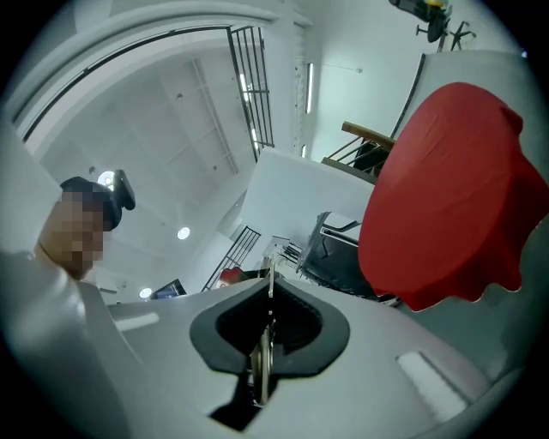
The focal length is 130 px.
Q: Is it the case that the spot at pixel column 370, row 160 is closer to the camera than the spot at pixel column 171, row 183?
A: yes
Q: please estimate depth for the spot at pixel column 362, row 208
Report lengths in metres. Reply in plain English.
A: The scene depth at the spot at pixel column 362, row 208 is 1.34m.
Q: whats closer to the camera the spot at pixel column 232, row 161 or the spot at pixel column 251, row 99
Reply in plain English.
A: In this photo, of the spot at pixel column 232, row 161 and the spot at pixel column 251, row 99, the one closer to the camera is the spot at pixel column 251, row 99.
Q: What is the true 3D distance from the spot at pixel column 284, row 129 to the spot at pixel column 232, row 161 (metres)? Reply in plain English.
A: The vector from the spot at pixel column 284, row 129 to the spot at pixel column 232, row 161 has a length of 4.22m.
